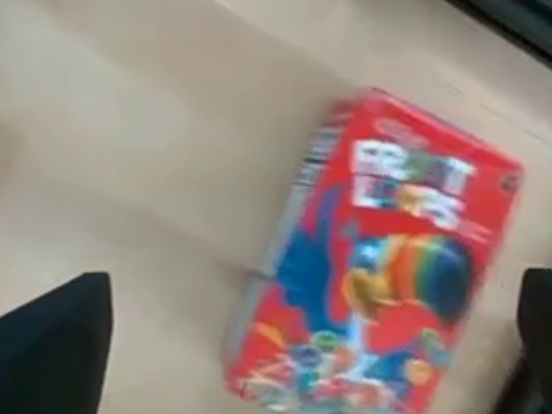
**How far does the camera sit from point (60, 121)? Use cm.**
About 27.2 cm

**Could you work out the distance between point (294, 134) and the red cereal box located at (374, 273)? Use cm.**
About 7.2 cm

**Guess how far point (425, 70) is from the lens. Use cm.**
About 28.5 cm

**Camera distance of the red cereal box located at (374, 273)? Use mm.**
About 245 mm

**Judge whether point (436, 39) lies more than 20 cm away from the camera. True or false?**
True

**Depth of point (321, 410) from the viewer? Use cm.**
About 24.3 cm

